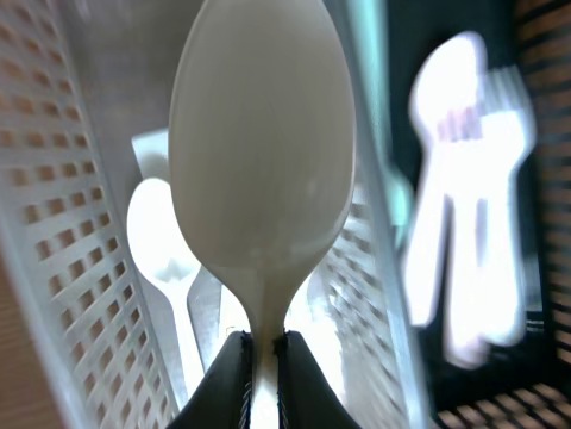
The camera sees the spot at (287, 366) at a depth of 2.8 inches.
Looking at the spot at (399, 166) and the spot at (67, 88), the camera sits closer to the spot at (67, 88).
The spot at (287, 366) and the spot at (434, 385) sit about 8.1 inches from each other.
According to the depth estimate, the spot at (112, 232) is 7.4 inches from the camera.
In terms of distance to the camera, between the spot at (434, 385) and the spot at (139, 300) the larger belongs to the spot at (434, 385).
